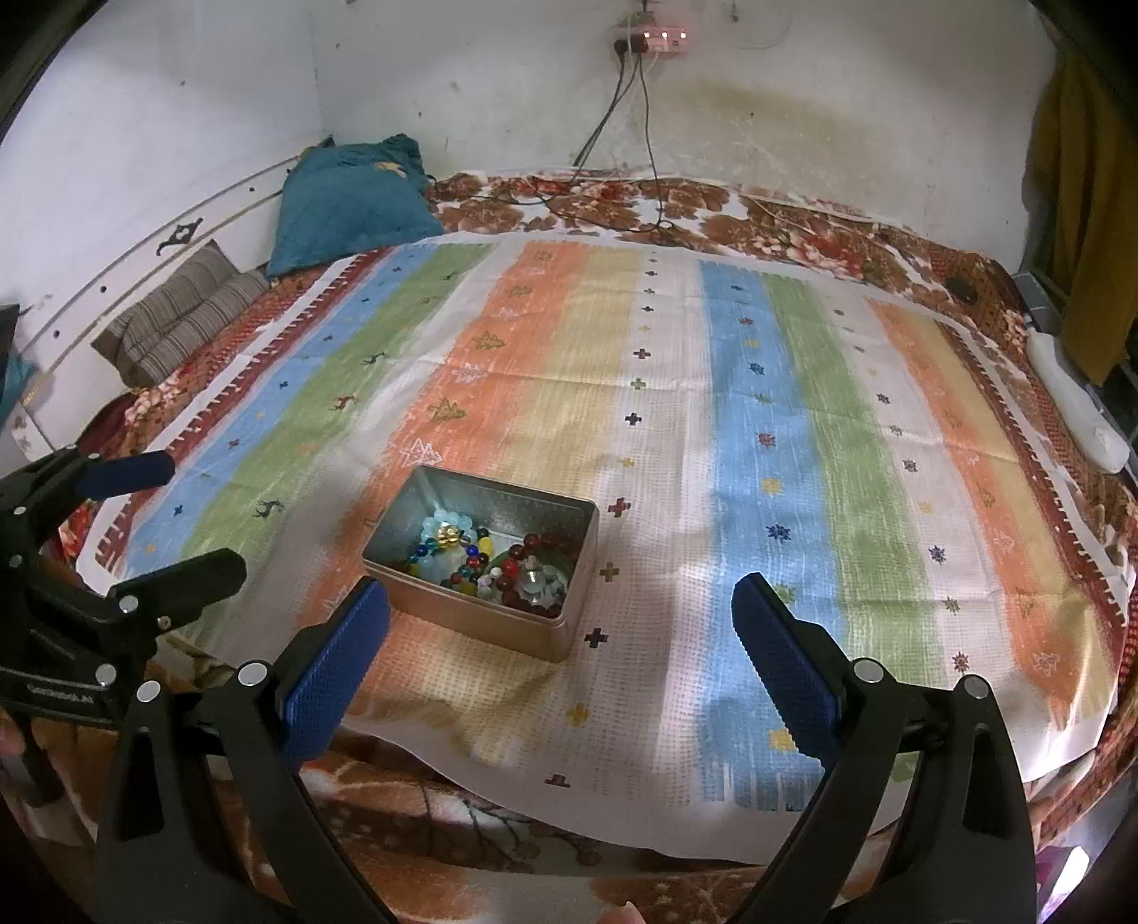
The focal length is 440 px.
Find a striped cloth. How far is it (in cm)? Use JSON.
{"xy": [800, 428], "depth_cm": 41.6}
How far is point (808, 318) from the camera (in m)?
0.574
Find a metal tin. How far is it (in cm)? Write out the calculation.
Location: (503, 508)
Edge pixels: (458, 632), (499, 482)
Size in pixels = √((499 − 458)² + (632 − 482)²) = 156 px
Actual size ≈ 10.9 cm
Distance from the camera = focal length × actual size ÷ size in pixels = 440 × 10.9 ÷ 156 = 30.7 cm
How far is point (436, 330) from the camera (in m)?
0.551
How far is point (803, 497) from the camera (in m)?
0.360
